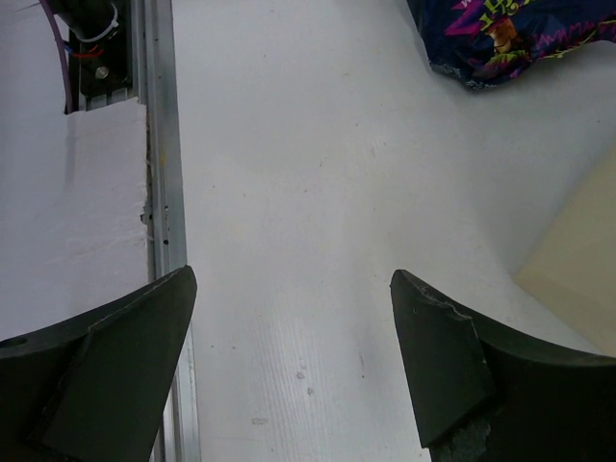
**Checking: how far is the surface at (593, 277) from the surface at (360, 223)? Give it in cm. Answer in JSON.**
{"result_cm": 19.1}

**Is the surface at (136, 322) nearer to the camera than the surface at (57, 355), or the other way round? Answer in JSON.**
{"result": "surface at (57, 355)"}

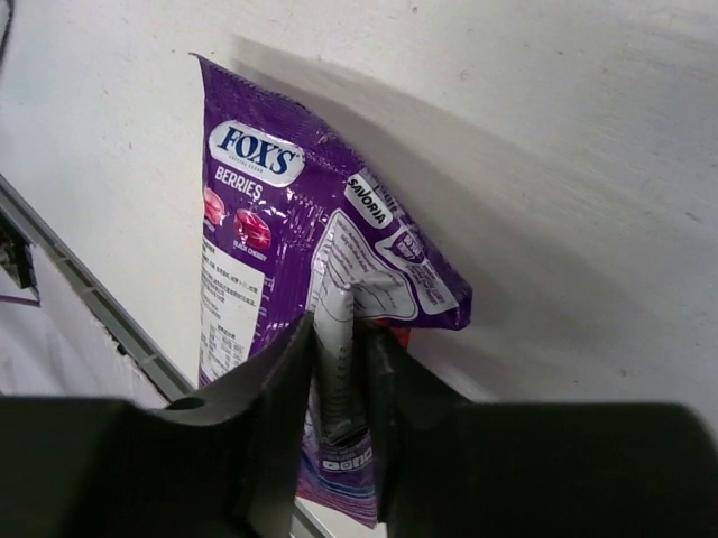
**Checking: how far is the surface at (203, 400) from the surface at (150, 71)? Give it in cm. Answer in JSON.**
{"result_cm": 19.2}

**Is the surface at (459, 339) nearer to the camera than the surface at (65, 89), or the other way round? Answer in JSON.**
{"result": "surface at (459, 339)"}

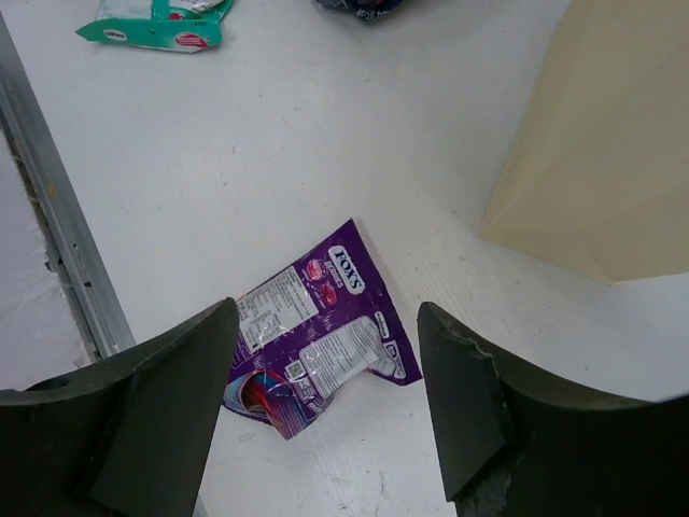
**Checking: how far is the surface at (412, 435) from the surface at (186, 447)? Give it in cm. Answer in JSON.**
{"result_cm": 26.4}

**Is the surface at (62, 88) nearer to the camera than the surface at (186, 447), or the other way round? Answer in JSON.**
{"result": "surface at (186, 447)"}

